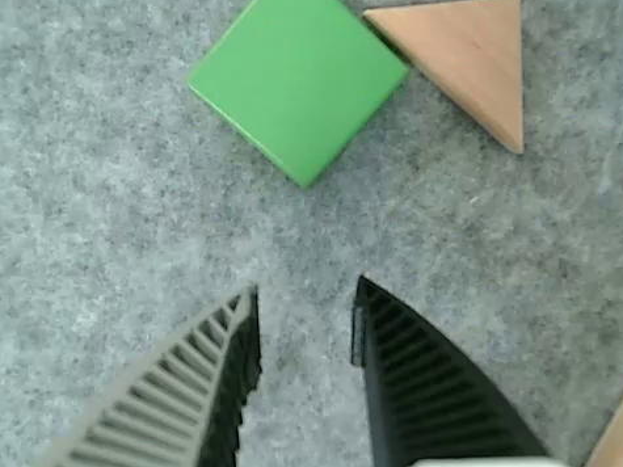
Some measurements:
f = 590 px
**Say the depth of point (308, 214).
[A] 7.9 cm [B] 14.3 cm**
B

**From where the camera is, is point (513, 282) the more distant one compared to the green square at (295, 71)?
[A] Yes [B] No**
A

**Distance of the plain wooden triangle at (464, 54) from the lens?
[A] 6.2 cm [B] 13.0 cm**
B

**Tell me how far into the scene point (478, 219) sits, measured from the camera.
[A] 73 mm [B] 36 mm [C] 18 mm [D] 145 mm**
D

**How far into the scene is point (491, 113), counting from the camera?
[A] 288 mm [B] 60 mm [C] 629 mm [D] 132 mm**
D

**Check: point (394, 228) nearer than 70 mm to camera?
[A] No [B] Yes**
A

